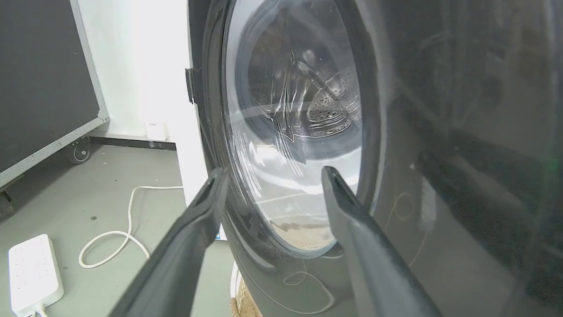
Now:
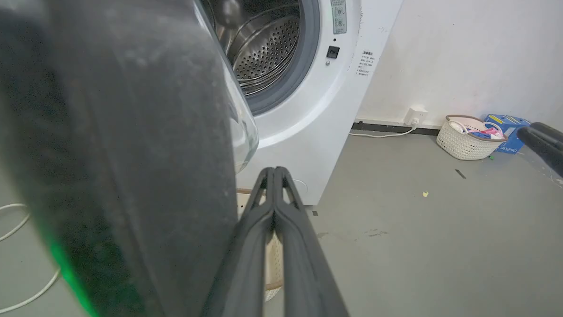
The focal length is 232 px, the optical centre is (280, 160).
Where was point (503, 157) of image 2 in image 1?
out of view
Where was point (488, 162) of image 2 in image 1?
out of view
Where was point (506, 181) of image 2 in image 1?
out of view
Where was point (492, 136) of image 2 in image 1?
out of view
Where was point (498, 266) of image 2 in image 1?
out of view
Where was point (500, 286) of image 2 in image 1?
out of view
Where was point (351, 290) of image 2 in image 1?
out of view
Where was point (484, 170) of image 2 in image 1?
out of view
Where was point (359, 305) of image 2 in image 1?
out of view
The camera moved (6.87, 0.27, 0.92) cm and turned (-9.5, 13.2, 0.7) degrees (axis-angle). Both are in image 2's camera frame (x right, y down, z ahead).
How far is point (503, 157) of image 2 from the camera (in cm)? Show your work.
Match in image 1: out of view, so can't triangulate
Depth by eye ≈ 126.0 cm
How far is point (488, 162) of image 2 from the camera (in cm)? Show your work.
Match in image 1: out of view, so can't triangulate
Depth by eye ≈ 119.2 cm
